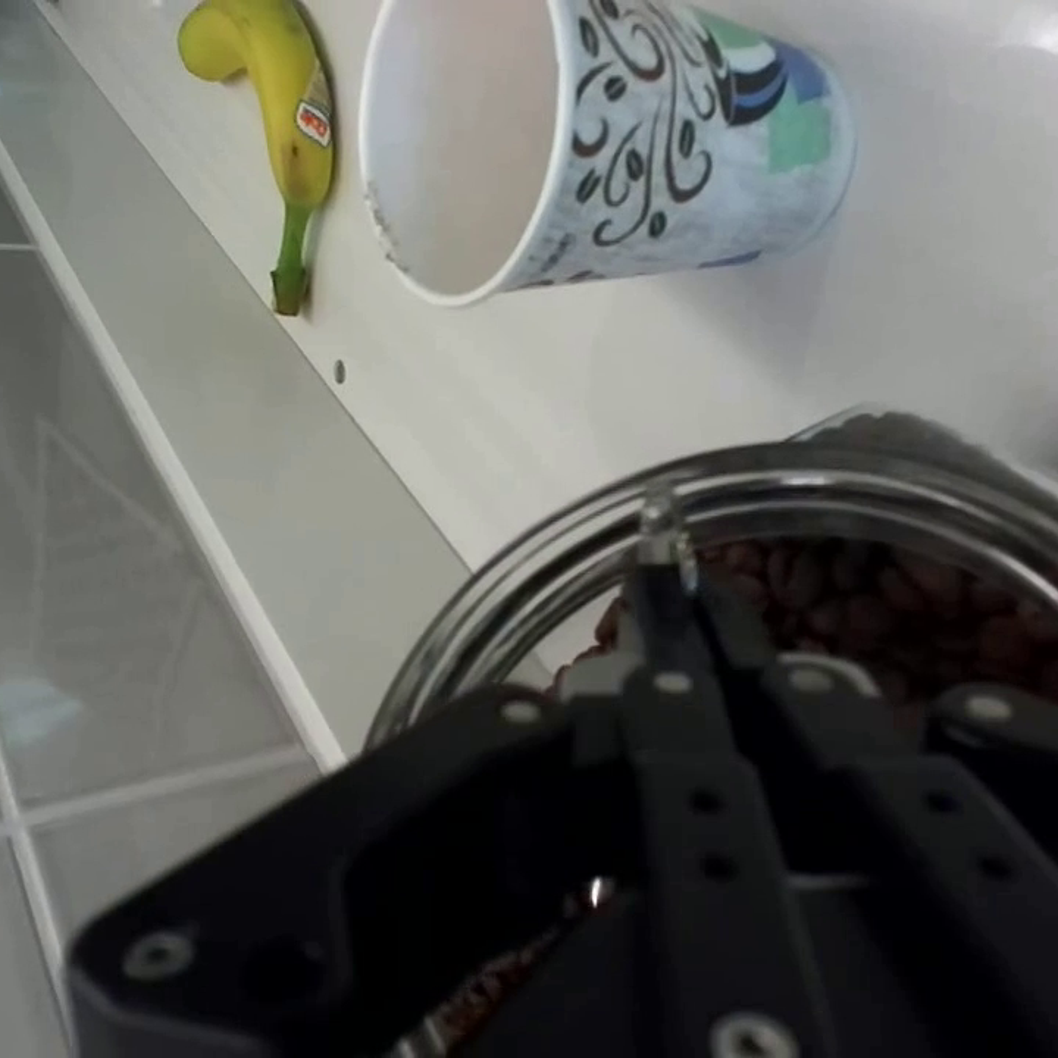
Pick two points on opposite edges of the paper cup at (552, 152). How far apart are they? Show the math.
Real size ≈ 13.3 cm
Endpoints: (360, 152), (853, 152)
Size in pixels = 853 − 360 = 493 px
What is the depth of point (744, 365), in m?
0.338
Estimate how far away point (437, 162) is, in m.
0.289
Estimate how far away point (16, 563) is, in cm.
42.8
